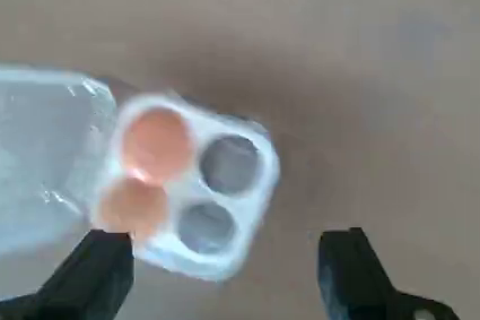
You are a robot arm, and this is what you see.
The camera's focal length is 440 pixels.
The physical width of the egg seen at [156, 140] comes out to 40 mm.
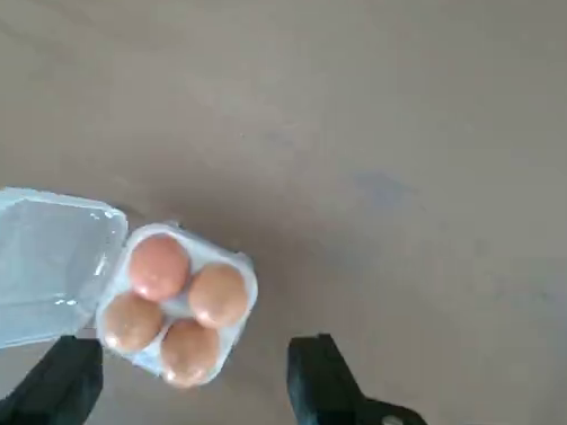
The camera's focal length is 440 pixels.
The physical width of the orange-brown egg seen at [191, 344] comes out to 39 mm.
